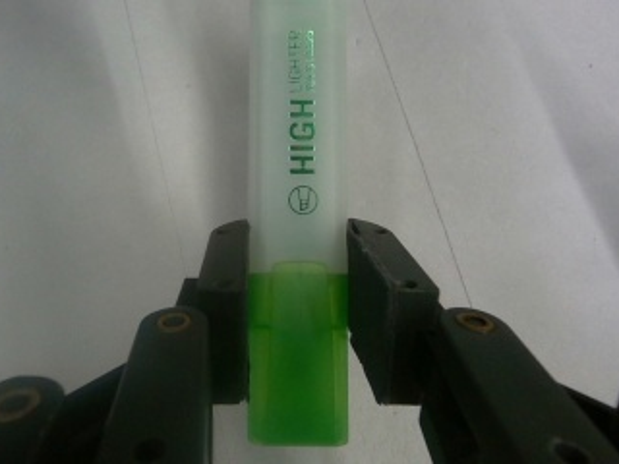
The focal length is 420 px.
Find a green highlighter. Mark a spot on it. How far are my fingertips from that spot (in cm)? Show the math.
Where the fingertips would meet: pixel (293, 256), depth ≈ 11.2 cm
Green highlighter: pixel (298, 26), depth ≈ 8.7 cm
Forward = object depth - fingertip depth = 8.7 - 11.2 = -2.5 cm
Right of the fingertips ≈ -0.1 cm
Down from the fingertips ≈ -4.9 cm
Total distance = sqrt(forward^2 + right^2 + down^2) = sqrt((-2.5)^2 + (-0.1)^2 + (-4.9)^2) = 5.5 cm
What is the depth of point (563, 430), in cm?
4.8
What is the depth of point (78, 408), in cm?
6.1
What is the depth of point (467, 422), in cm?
5.6
